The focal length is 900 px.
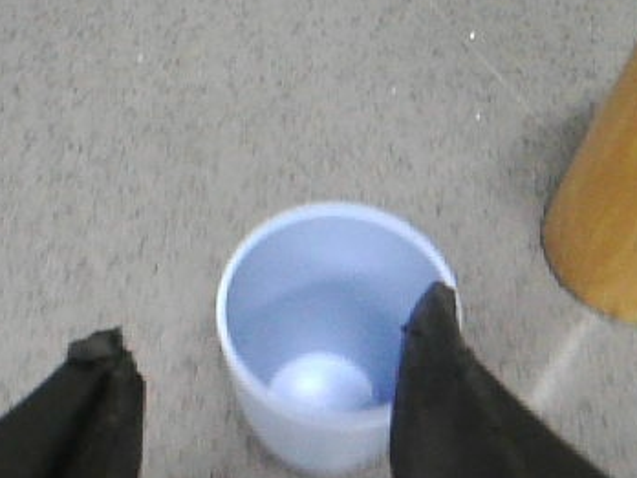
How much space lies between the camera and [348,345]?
37.5cm

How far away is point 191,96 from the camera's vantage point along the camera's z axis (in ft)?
1.514

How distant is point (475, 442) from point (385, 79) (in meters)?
0.388

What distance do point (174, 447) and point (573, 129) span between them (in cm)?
25.1

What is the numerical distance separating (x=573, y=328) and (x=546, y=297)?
18mm

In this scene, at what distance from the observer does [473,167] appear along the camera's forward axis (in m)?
0.445

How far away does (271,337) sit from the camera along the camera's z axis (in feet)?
1.171

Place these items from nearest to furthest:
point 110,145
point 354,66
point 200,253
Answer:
point 200,253 < point 110,145 < point 354,66

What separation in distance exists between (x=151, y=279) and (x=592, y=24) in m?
0.279

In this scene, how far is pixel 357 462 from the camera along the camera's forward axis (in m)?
0.332

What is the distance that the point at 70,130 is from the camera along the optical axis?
1.468 ft

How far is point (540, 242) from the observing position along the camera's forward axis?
42.5cm

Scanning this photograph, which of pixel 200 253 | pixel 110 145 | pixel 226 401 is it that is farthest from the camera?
pixel 110 145

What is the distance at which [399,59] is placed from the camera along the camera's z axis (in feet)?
1.570

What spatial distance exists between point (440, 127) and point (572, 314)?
115 mm

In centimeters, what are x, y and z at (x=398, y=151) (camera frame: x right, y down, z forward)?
(4.0, -4.4, 44.8)

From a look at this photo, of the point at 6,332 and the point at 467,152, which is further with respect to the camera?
the point at 467,152

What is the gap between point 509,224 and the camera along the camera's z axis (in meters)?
0.429

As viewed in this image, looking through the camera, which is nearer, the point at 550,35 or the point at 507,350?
the point at 507,350

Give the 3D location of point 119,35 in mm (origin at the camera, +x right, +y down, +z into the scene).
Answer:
(-108, -111, 480)

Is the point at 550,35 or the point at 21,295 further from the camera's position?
the point at 550,35

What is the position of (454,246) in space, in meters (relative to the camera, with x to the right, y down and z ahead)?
(0.063, 0.003, 0.422)

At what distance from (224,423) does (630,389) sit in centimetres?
17.2
